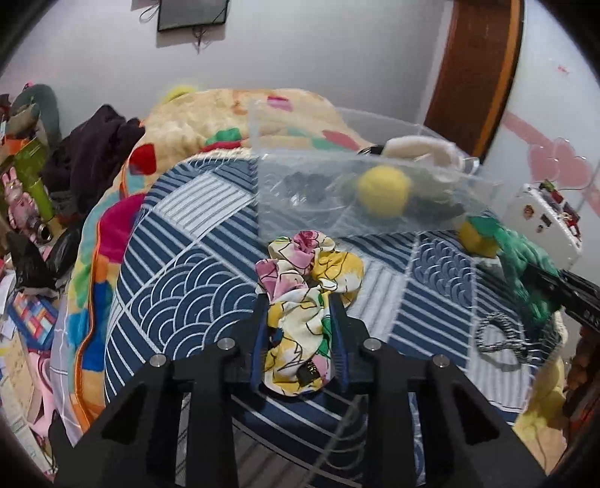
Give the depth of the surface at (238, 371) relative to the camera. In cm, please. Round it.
The surface at (238, 371) lies at roughly 7 centimetres from the camera.
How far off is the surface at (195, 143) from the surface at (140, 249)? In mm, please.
In the real scene, the surface at (140, 249) and the surface at (195, 143) are separated by 440 millimetres, point to point.
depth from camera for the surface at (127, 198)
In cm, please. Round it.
Seen from the camera, the surface at (127, 198) lies at a depth of 35 centimetres.
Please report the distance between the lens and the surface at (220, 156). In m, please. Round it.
The surface at (220, 156) appears at a camera distance of 0.27 metres.
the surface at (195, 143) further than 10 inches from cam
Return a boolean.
True
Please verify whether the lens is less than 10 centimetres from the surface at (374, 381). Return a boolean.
True
